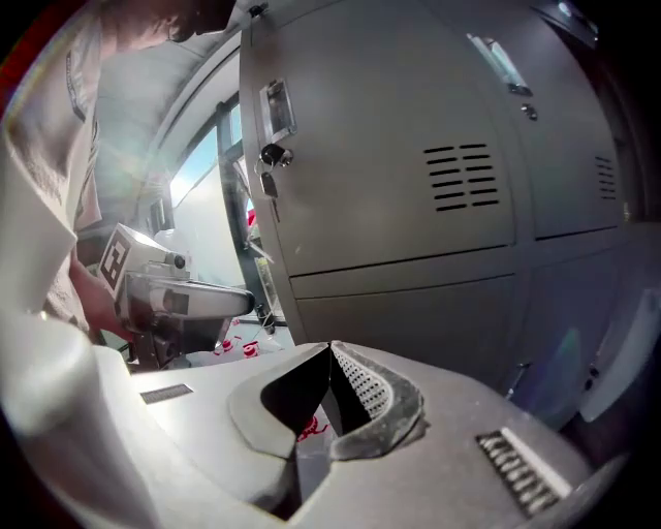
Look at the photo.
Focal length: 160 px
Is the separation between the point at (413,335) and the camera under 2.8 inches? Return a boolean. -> false
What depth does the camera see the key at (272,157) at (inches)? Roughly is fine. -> 5 inches
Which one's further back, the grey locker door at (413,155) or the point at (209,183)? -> the point at (209,183)
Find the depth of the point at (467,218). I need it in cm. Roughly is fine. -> 11 centimeters
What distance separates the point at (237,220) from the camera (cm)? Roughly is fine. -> 110 centimeters
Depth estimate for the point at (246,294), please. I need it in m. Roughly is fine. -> 0.14 meters
